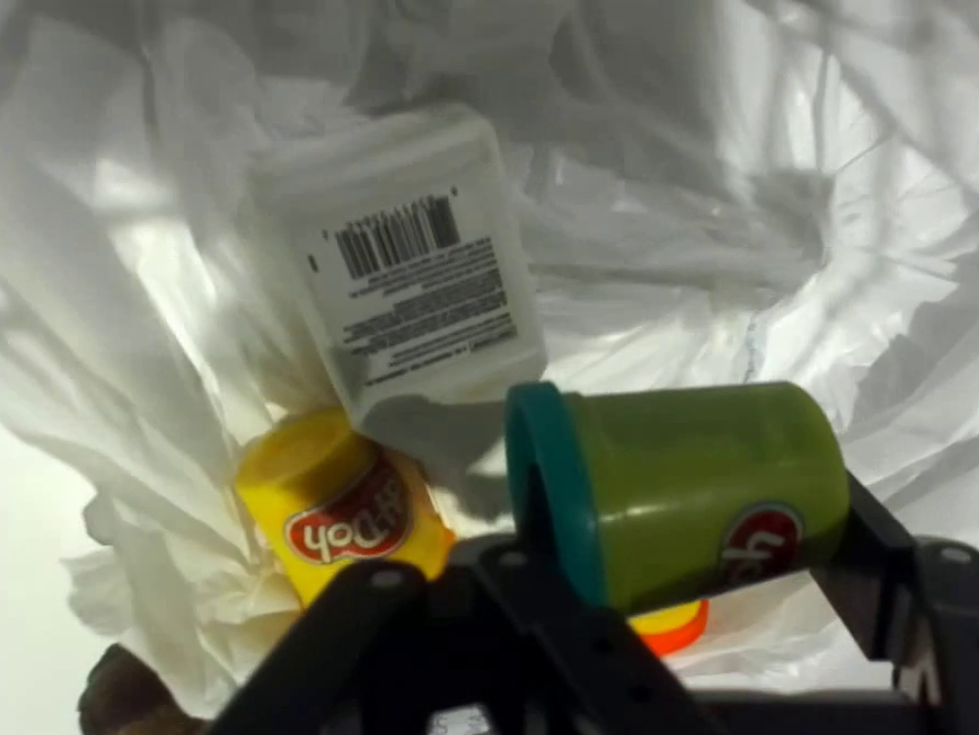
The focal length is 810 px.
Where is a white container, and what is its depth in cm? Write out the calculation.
Position in the image: (382, 202)
Opposite edges: (360, 124), (449, 401)
Apparent span = √((449 − 360)² + (401 − 124)²) = 291 px
True span ≈ 7.1 cm
Distance from the camera = focal length × true span / apparent span = 810 × 7.1 / 291 = 19.8 cm
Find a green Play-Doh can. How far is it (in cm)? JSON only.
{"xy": [681, 486], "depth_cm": 11.5}
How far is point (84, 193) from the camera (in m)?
0.194
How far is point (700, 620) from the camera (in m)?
0.284
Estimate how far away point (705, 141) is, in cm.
20.5
